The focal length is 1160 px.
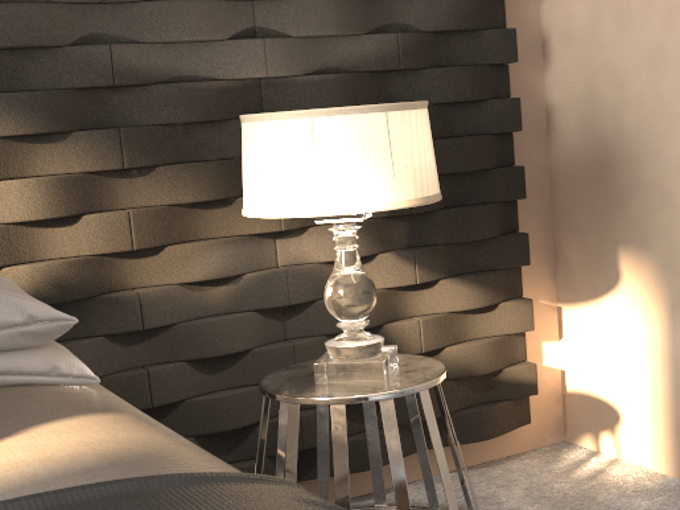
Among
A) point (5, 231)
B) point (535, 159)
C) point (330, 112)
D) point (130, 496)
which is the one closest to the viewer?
point (130, 496)

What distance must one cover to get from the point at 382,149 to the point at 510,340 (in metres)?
1.16

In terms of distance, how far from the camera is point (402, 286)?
325 centimetres

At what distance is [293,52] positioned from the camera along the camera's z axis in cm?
306

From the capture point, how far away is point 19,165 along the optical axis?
278cm

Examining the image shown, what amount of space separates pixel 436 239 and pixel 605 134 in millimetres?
574

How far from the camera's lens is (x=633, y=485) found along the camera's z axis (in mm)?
3196

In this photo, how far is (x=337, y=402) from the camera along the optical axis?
2561mm

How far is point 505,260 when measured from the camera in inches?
135

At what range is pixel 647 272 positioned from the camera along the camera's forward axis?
322 cm

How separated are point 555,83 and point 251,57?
100 cm

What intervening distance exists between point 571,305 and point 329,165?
1346 millimetres

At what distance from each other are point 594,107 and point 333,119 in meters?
1.15

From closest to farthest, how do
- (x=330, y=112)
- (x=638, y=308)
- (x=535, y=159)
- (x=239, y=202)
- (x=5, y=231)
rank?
(x=330, y=112)
(x=5, y=231)
(x=239, y=202)
(x=638, y=308)
(x=535, y=159)

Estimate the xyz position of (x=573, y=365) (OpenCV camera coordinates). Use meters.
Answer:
(0.73, 0.34, 3.58)

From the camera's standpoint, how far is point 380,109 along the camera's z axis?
2502 mm

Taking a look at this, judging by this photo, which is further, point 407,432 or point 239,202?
point 407,432

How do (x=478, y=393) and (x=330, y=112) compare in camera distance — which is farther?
(x=478, y=393)

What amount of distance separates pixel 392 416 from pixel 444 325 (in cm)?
79

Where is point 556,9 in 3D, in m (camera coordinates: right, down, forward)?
(0.65, -0.73, 3.44)

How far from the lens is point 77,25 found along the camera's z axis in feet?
9.23

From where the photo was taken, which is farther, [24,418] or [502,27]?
[502,27]

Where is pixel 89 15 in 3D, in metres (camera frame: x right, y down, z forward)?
(-0.59, -0.57, 2.84)
